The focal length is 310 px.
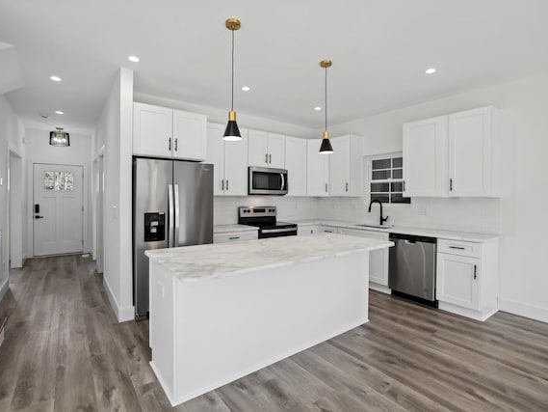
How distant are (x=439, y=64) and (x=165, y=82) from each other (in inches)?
117

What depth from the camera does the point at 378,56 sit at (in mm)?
2914

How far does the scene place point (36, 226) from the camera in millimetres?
6239

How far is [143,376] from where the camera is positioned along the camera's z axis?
2.27 meters

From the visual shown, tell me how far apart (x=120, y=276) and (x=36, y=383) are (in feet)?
3.96

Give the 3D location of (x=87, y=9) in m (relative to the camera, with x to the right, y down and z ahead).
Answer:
(-1.35, -1.41, 2.19)

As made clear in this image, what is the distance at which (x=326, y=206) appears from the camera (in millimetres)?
5864

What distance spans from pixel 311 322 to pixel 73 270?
466 centimetres

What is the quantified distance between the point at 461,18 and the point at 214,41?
6.41 ft

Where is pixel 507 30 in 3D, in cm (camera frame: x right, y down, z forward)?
(186, -140, 246)

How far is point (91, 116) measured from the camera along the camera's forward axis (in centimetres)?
507

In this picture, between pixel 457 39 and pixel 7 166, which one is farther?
pixel 7 166

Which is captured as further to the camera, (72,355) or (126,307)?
(126,307)

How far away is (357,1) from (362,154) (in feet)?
10.7

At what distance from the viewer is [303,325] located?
2682 mm

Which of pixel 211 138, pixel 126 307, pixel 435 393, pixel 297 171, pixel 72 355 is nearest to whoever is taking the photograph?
pixel 435 393

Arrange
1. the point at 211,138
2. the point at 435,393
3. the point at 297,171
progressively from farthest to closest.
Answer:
the point at 297,171
the point at 211,138
the point at 435,393

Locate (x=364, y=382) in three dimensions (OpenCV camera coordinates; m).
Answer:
(0.66, 1.29, 2.23)

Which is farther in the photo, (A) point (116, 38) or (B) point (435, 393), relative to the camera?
(A) point (116, 38)

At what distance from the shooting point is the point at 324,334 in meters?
2.85

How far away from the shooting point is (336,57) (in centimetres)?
294

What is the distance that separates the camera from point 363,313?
325 cm

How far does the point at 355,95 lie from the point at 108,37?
9.41 feet
